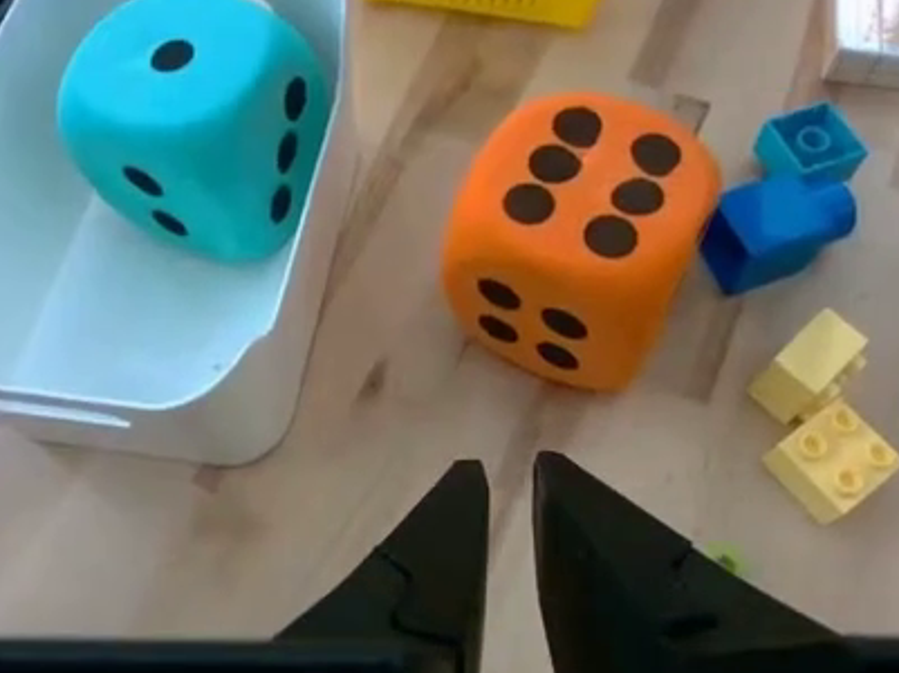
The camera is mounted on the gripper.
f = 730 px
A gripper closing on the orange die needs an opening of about 75 mm.
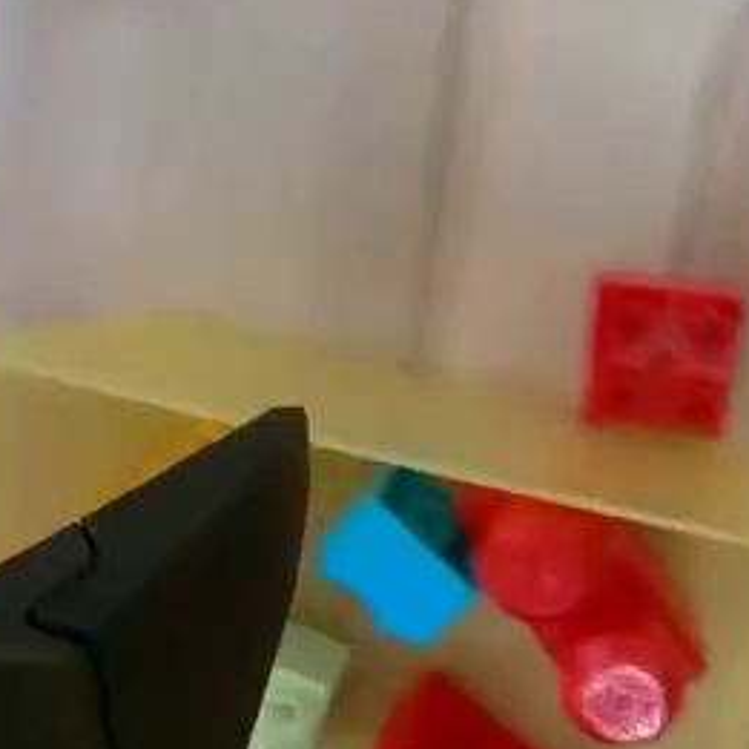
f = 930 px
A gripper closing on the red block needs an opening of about 33 mm.
